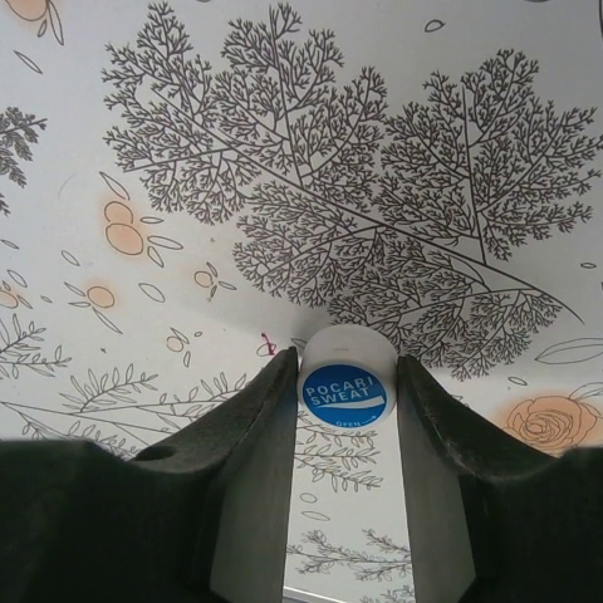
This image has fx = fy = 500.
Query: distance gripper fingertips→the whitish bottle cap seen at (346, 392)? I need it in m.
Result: 0.014 metres.
